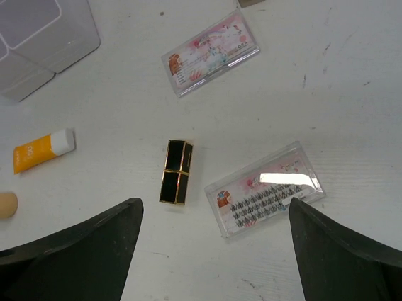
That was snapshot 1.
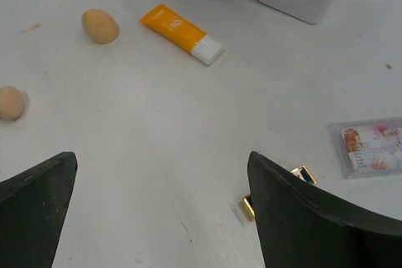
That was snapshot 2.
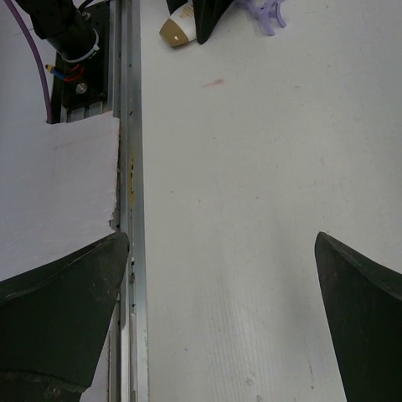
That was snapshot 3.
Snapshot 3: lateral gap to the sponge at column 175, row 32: Left: 7.7 cm
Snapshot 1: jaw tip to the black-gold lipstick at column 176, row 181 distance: 17.5 cm
